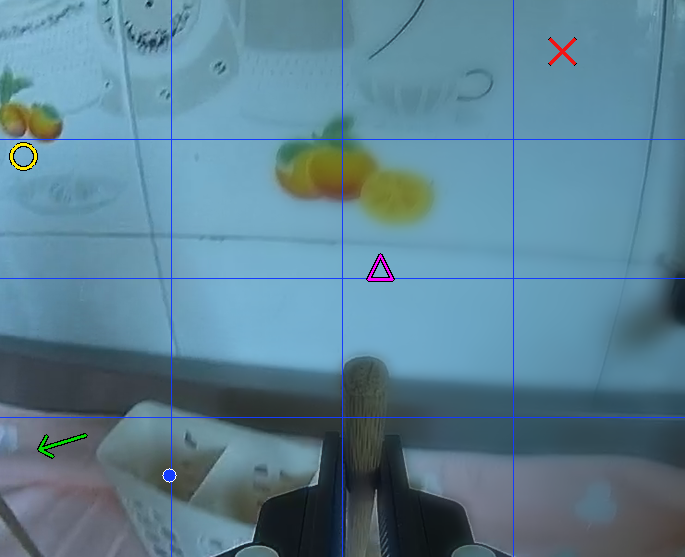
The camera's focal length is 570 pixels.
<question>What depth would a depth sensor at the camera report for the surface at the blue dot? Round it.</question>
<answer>36 cm</answer>
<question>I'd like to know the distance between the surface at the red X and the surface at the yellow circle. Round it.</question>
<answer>38 cm</answer>
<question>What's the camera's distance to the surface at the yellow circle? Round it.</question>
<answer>38 cm</answer>
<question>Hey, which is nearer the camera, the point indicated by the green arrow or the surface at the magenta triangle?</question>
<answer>the surface at the magenta triangle</answer>
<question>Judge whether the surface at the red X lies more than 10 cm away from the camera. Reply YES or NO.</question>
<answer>YES</answer>
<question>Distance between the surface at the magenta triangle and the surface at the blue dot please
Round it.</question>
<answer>20 cm</answer>
